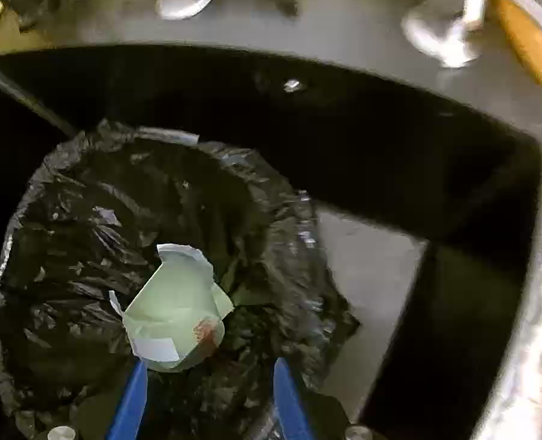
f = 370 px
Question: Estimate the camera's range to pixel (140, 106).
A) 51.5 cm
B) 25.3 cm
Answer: B) 25.3 cm

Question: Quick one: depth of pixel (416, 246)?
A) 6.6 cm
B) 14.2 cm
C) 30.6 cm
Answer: C) 30.6 cm

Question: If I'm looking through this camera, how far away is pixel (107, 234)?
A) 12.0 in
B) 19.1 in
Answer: A) 12.0 in

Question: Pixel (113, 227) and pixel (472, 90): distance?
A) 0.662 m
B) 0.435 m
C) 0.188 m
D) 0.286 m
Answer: D) 0.286 m

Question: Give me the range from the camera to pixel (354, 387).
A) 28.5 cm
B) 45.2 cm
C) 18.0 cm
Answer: A) 28.5 cm

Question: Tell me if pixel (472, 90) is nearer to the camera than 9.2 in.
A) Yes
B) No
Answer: A) Yes

